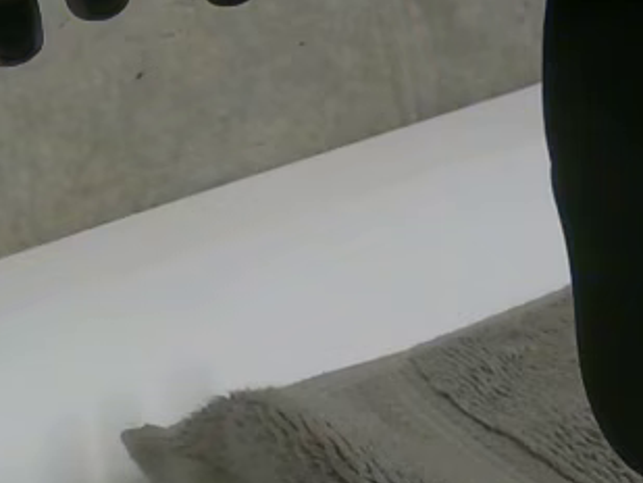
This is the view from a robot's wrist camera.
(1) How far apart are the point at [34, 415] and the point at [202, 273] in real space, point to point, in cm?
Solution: about 14.8 cm
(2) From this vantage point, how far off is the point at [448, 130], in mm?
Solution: about 648 mm
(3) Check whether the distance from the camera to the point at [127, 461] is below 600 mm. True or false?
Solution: true
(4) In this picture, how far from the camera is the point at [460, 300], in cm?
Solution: about 35.1 cm
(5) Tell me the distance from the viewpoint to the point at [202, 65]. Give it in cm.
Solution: about 64.0 cm
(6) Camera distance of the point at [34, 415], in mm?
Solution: about 346 mm
